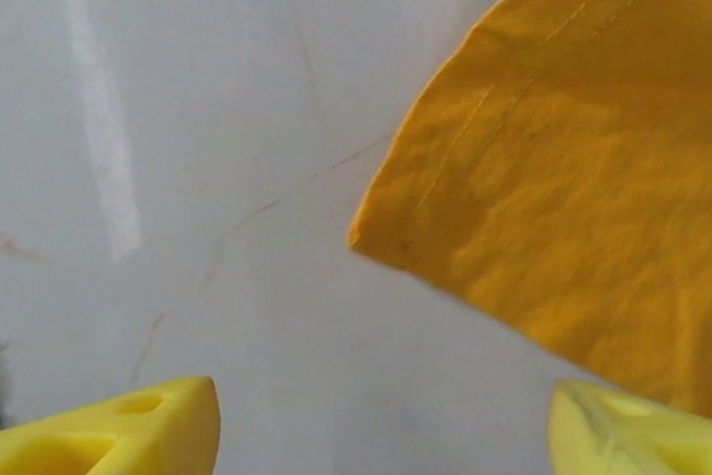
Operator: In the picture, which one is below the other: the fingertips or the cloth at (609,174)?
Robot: The fingertips.
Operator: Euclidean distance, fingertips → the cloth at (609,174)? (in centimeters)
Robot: 8.7 centimeters.
